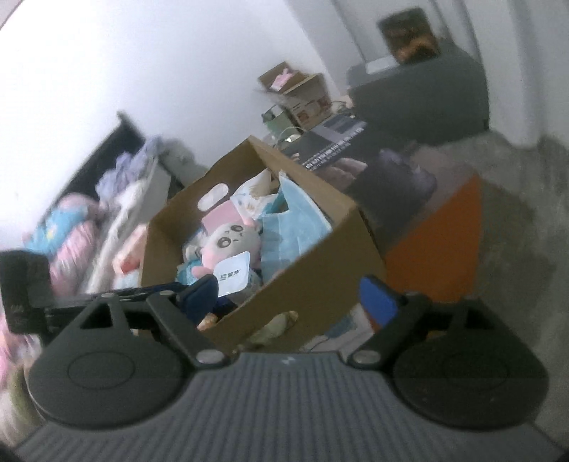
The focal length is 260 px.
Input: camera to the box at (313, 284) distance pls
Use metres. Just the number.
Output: 0.23
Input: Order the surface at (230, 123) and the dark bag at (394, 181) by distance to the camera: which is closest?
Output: dark bag at (394, 181)
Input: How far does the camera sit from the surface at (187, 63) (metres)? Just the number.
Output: 1.64
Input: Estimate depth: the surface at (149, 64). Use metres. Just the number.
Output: 1.56
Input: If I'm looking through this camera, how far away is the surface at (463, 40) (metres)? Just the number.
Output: 0.69
